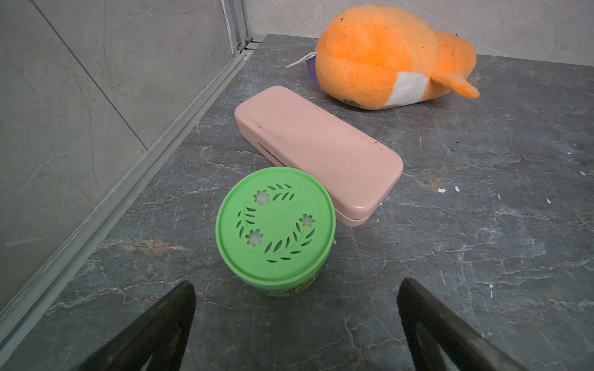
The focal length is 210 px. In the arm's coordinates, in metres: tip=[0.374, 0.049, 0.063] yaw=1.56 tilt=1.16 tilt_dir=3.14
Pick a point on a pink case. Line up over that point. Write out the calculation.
Pink case: pixel (302, 138)
Spot straight below the gripper: (298, 315)
Error right in the image ≈ 0.006 m
Error up in the image ≈ 0.127 m
Image right, in the arm's axes = (cos(yaw), sin(yaw)) = (cos(1.56), sin(1.56)) = (0.011, 1.000)
Image up, in the arm's axes = (-sin(yaw), cos(yaw)) = (-1.000, 0.011)
Move = error right × image right + error up × image up = 0.006 × (0.011, 1.000) + 0.127 × (-1.000, 0.011) = (-0.127, 0.007) m
Target = tip + move = (0.374, 0.049) + (-0.127, 0.007) = (0.247, 0.056) m
Distance to move = √((-0.127)² + 0.007²) = 0.127 m
Lined up before moving (within 0.02 m)? 0.127 ≥ 0.02, so no
